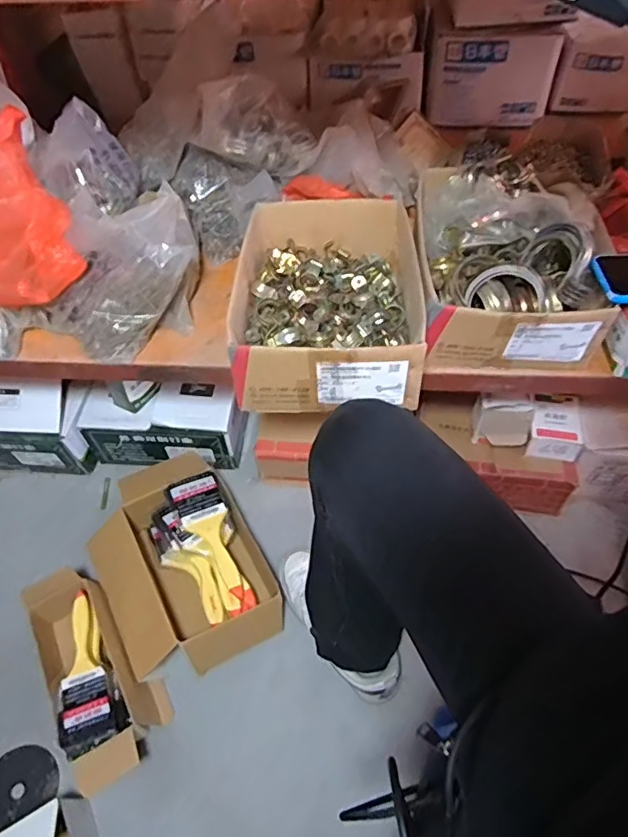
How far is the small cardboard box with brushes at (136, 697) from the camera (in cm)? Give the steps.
Edge pixels: (65, 567), (125, 774)
Real span: about 28.7 cm
Span in pixels = sqrt((125 - 65)^2 + (774 - 567)^2) = 216 px
Focal length: about 550 px
Depth = focal length * real span / span in pixels = 550 * 28.7 / 216 = 73.1 cm
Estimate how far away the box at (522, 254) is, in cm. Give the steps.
Edge pixels: (418, 250), (612, 250)
Real span: about 24.1 cm
Span in pixels = 612 - 418 = 194 px
Depth = focal length * real span / span in pixels = 550 * 24.1 / 194 = 68.3 cm
